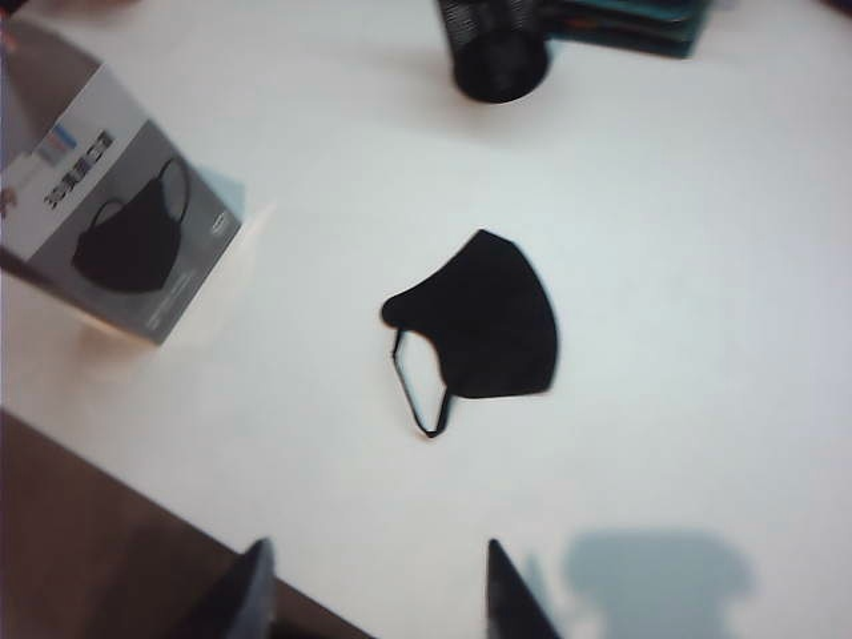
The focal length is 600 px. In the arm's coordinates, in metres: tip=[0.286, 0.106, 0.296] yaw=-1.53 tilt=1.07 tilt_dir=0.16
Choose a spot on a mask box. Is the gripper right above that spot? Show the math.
Mask box: pixel (113, 225)
Going straight down, the gripper lands at: (527, 625)
Error right in the picture ≈ -0.245 m
Error up in the picture ≈ 0.224 m
Picture right, in the arm's axes = (cos(yaw), sin(yaw)) = (cos(-1.53), sin(-1.53)) = (0.041, -0.999)
Picture up, in the arm's axes = (-sin(yaw), cos(yaw)) = (0.999, 0.041)
Move = error right * picture right + error up * picture up = -0.245 * (0.041, -0.999) + 0.224 * (0.999, 0.041) = (0.214, 0.254) m
Goal = tip + move = (0.286, 0.106) + (0.214, 0.254) = (0.500, 0.360) m
Distance to move = sqrt(0.214^2 + 0.254^2) = 0.332 m
Lined up (within 0.02 m)? 0.332 >= 0.02, so no
